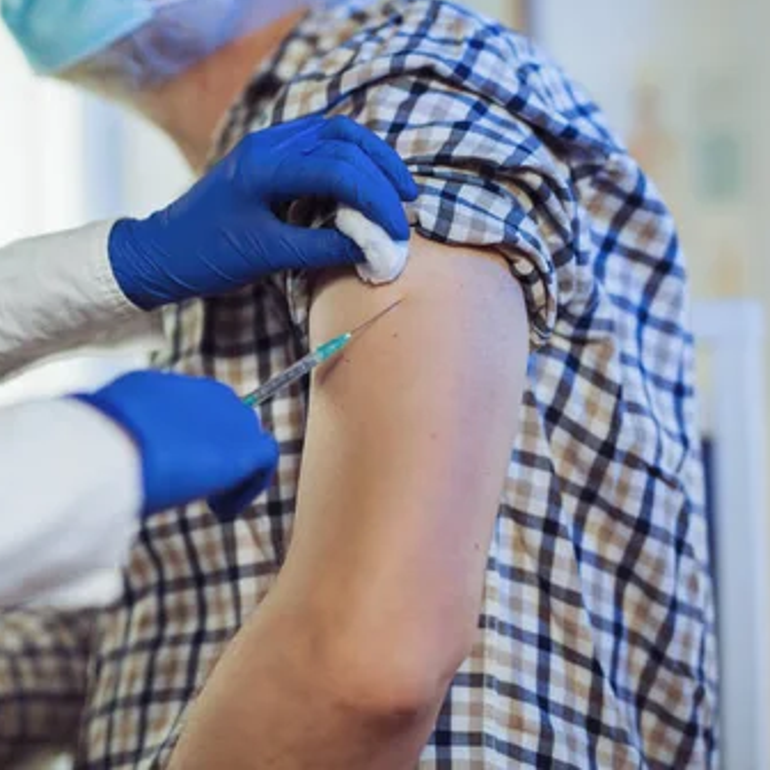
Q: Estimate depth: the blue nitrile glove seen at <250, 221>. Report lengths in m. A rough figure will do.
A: About 1.18 metres.
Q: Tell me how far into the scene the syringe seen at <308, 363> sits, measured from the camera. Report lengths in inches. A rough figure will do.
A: About 46 inches.
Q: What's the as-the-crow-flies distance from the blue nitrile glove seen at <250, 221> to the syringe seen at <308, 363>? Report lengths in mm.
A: About 83 millimetres.
